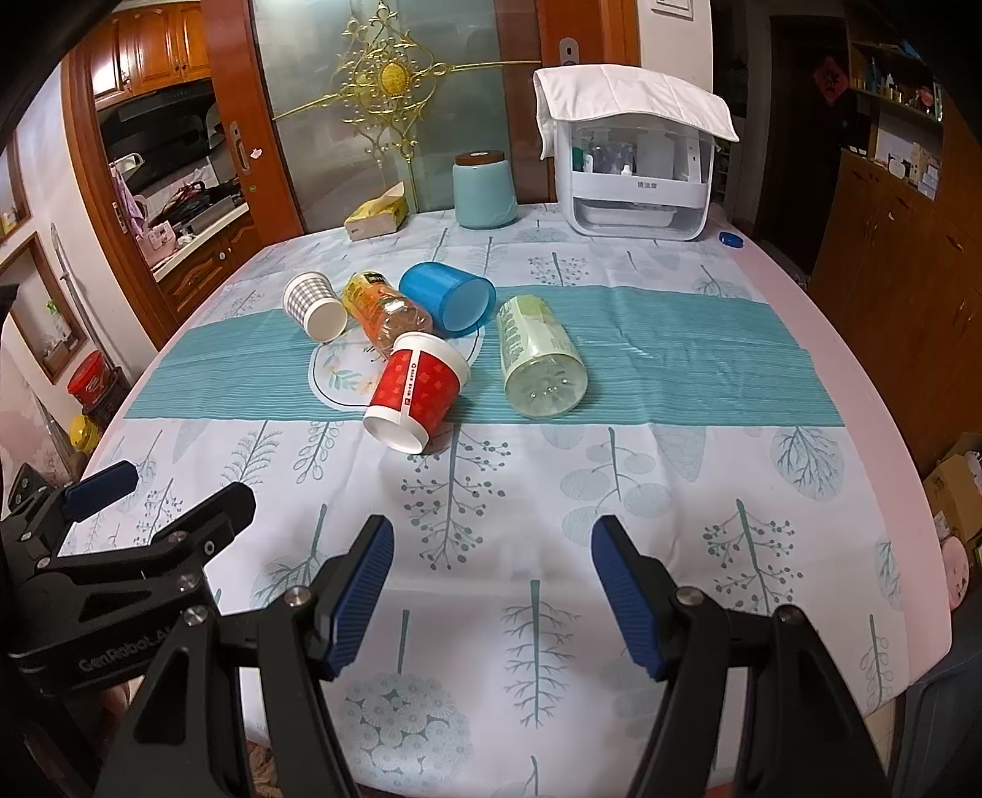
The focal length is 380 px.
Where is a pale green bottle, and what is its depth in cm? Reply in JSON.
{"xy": [541, 356], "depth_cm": 26.4}
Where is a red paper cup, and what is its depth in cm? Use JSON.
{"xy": [418, 393], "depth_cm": 26.9}
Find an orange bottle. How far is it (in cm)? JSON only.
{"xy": [387, 313], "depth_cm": 32.9}
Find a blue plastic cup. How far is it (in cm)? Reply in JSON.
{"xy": [448, 298], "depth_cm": 35.3}
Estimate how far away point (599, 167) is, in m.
0.449
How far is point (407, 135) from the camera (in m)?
0.600
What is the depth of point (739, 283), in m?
0.440
